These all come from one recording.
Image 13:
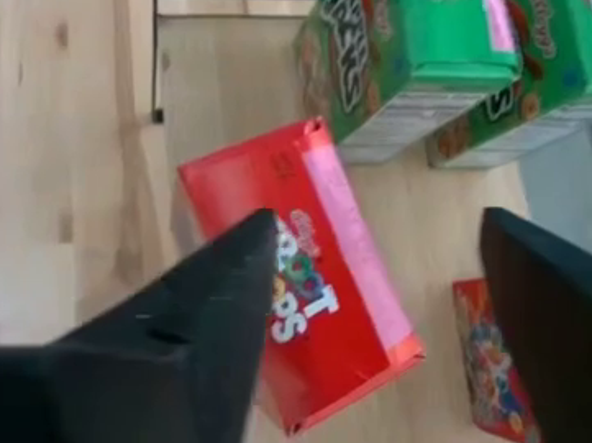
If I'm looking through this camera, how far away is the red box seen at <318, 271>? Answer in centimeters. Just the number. 13.4
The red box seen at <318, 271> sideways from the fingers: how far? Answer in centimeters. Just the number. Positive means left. 1.6
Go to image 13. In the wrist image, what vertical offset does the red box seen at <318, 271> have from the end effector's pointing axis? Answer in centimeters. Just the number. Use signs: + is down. 2.0
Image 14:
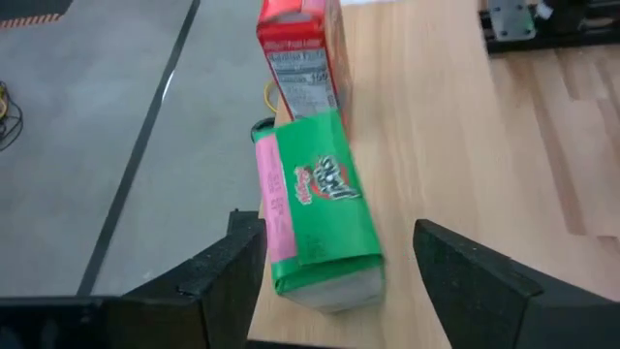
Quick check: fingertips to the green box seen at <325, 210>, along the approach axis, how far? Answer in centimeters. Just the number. 0.9
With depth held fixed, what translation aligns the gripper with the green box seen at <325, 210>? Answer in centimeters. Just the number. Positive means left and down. [0.6, -0.4]
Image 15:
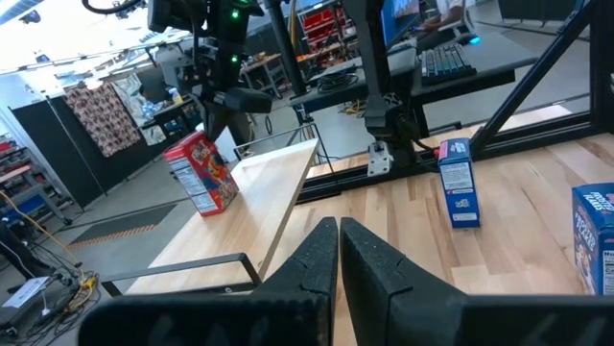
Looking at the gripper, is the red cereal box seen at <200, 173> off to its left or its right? left
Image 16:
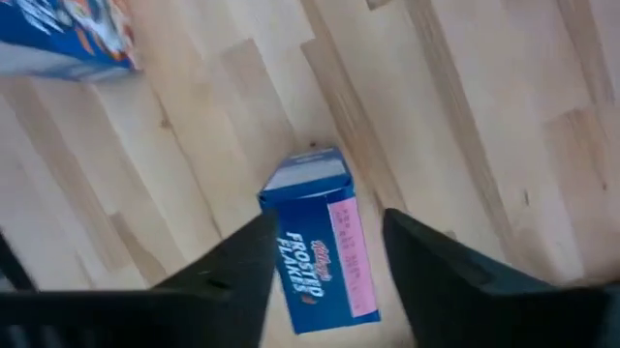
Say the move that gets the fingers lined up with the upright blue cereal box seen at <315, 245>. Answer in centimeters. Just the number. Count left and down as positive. [0.8, 2.1]
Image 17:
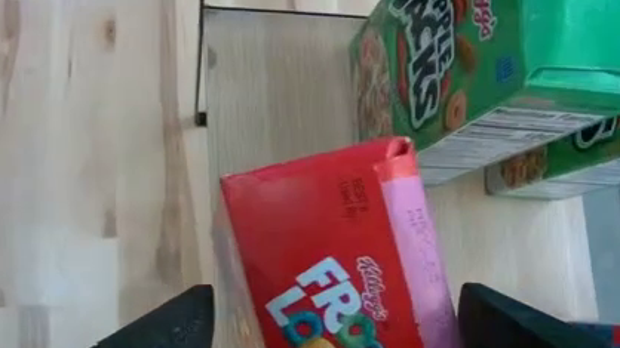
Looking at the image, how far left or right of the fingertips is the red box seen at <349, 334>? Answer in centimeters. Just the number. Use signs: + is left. 0.2
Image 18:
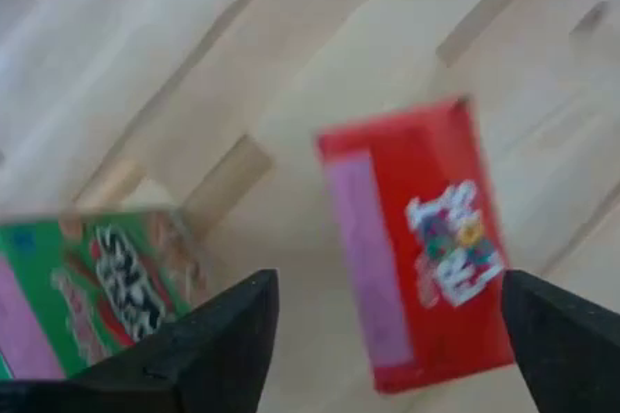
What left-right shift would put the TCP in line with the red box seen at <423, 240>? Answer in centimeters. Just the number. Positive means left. -0.9
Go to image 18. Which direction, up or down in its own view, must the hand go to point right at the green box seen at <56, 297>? down
